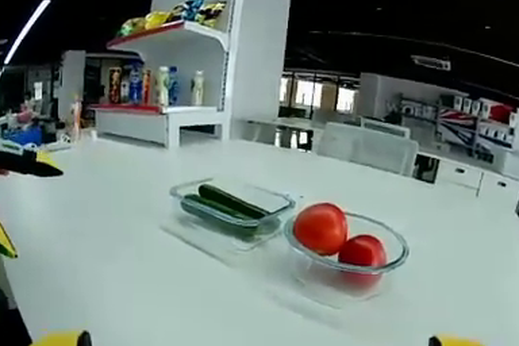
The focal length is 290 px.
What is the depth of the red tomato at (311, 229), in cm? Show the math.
True size ~ 6.8 cm
Opposite edges: (293, 229), (346, 229)
Size in pixels = 346 - 293 = 53 px
Distance = focal length * true size / size in pixels = 290 * 6.8 / 53 = 37.2 cm
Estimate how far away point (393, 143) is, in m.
1.10
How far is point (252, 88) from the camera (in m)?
3.14
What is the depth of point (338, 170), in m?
1.00
